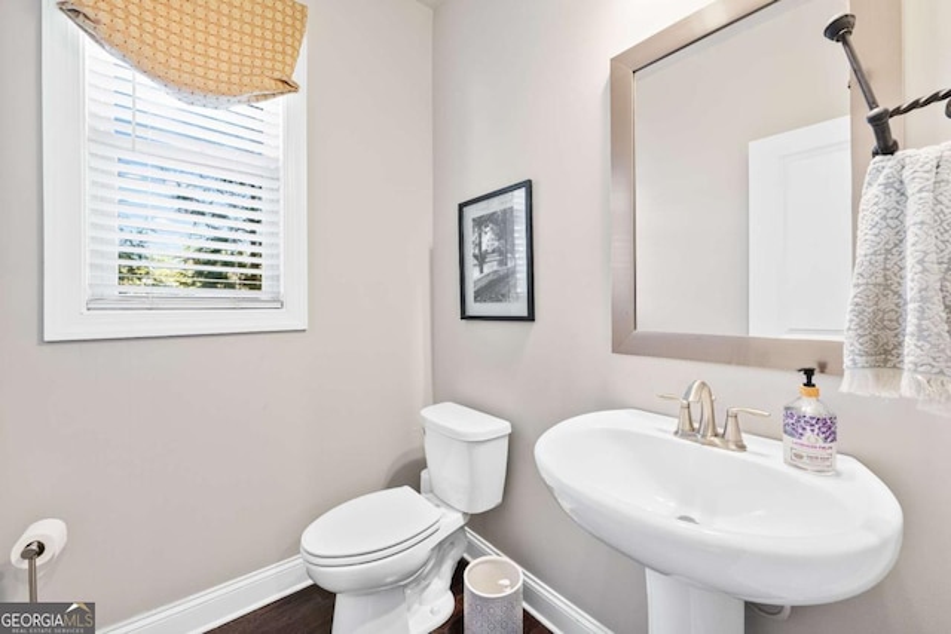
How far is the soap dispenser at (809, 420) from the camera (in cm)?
75.5
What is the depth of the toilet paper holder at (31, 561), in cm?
106.0
